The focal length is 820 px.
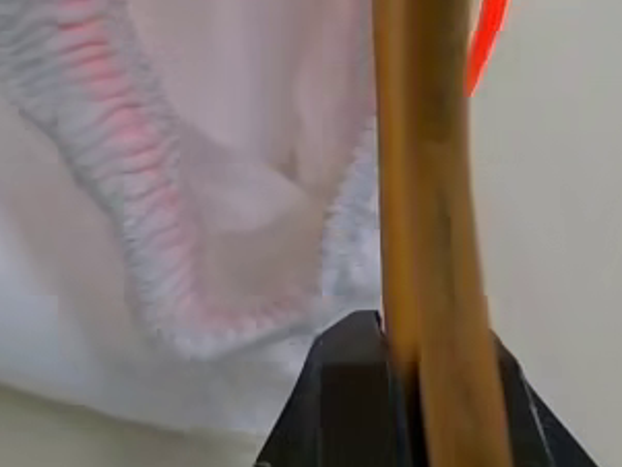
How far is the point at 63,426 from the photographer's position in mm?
154

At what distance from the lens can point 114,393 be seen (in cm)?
15.1

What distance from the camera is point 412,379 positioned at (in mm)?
68

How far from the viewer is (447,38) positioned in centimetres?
5.9

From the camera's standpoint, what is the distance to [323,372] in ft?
0.229

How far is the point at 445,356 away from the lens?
0.064 m

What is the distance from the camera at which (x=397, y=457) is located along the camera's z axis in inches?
2.48

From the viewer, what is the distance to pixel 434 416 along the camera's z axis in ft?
0.210
